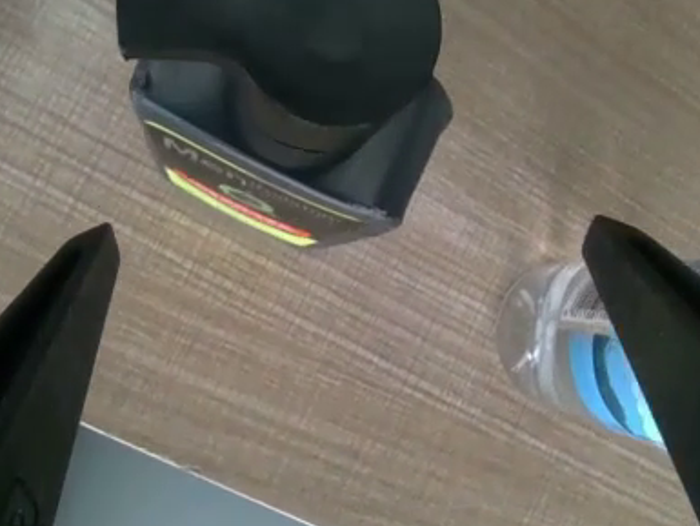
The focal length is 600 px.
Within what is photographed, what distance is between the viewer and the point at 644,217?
22.9 cm

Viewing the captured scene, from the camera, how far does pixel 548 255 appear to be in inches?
8.61

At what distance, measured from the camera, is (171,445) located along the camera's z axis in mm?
184

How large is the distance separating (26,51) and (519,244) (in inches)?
6.86

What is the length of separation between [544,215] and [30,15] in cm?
18.3

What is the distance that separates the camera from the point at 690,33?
0.24m

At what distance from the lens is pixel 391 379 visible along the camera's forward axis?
20.3 centimetres

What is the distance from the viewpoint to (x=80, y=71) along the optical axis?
0.592 feet

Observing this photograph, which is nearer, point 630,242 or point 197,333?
point 630,242

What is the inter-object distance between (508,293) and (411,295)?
0.116ft

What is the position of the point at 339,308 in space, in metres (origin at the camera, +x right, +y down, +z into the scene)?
(-0.004, 0.015, 0.199)

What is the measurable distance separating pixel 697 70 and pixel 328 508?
211 millimetres

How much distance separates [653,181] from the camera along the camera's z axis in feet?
0.75

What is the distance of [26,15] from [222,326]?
4.52 inches

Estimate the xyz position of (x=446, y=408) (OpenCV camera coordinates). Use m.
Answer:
(0.033, 0.050, 0.207)

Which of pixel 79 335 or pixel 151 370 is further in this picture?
pixel 151 370

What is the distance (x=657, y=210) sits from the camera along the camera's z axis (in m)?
0.23

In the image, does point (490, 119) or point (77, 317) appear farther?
point (490, 119)

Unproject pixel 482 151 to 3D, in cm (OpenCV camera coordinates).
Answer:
(4.6, -3.9, 21.3)

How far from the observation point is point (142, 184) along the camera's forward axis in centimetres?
18.4

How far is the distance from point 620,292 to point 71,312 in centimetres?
9.9
